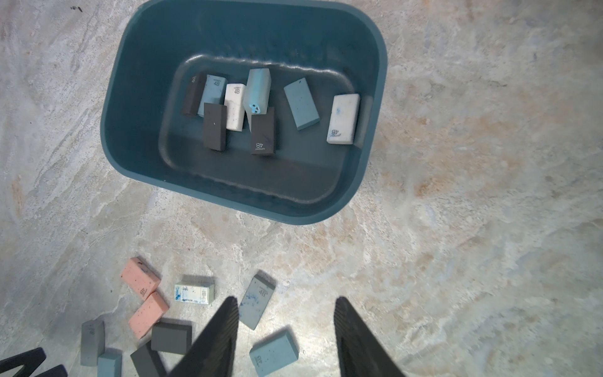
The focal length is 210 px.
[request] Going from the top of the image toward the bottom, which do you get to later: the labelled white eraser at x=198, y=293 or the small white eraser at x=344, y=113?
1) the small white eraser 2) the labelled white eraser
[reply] 2)
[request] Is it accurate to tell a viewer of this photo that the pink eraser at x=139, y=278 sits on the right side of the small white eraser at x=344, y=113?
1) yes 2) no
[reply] 2)
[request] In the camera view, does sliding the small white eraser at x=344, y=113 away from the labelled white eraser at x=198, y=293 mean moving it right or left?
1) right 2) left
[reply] 1)
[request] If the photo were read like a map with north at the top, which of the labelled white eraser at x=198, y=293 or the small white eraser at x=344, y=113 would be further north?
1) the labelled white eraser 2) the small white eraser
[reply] 2)
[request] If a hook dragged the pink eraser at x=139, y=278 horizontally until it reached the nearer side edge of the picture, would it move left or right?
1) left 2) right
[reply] 1)
